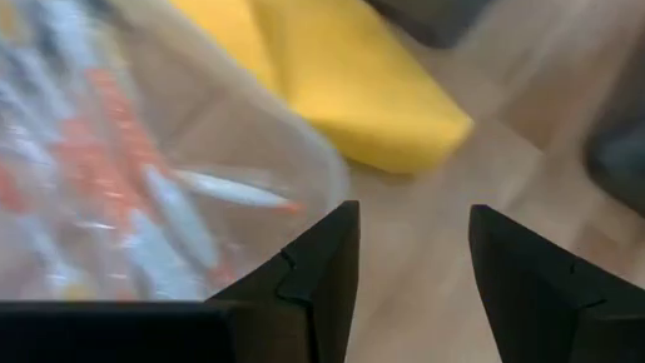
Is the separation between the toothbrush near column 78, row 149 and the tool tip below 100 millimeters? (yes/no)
No
